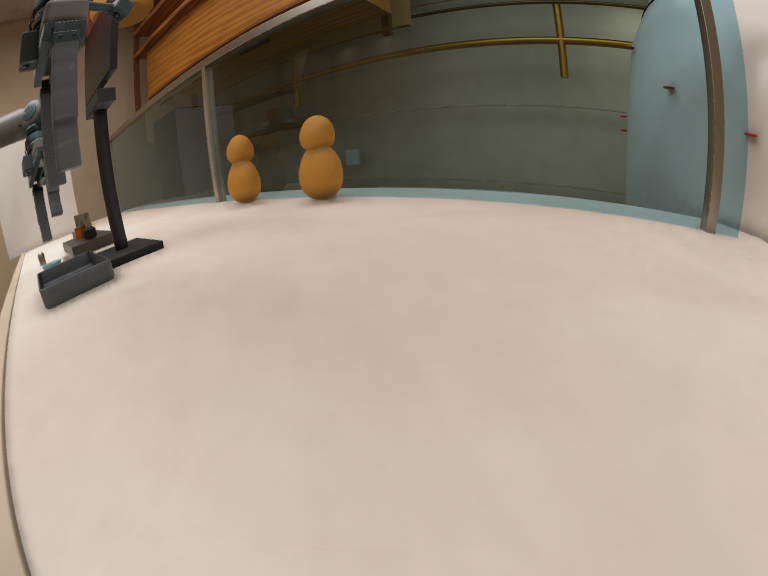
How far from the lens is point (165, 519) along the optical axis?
8.6 centimetres

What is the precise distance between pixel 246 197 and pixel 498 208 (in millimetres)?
691

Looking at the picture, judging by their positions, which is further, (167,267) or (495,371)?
(167,267)

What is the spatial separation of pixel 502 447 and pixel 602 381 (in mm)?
72

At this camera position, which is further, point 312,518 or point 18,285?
point 18,285

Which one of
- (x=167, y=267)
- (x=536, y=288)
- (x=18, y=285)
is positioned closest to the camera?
(x=536, y=288)

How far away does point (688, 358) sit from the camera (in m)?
0.14

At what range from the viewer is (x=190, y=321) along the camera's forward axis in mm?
238

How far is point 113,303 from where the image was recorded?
286 millimetres

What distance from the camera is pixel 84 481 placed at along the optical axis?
3.60 inches

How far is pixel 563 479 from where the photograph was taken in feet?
0.32

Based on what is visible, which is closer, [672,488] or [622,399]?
[672,488]

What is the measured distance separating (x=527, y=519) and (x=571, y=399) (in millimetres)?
69

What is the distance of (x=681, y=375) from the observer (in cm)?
13.2

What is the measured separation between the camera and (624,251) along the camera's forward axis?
324 millimetres

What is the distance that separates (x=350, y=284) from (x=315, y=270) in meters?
0.06

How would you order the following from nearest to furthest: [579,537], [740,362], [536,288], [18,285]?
[579,537] < [740,362] < [536,288] < [18,285]

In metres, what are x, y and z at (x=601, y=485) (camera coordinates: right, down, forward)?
(0.081, 0.074, 0.091)

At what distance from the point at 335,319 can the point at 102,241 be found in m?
0.78

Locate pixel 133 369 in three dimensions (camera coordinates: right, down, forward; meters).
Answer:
(-0.169, 0.055, 0.177)

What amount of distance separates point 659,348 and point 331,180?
699 mm

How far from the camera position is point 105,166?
416 millimetres

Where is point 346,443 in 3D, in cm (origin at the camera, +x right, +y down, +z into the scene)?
(-1.6, 6.5, 12.8)
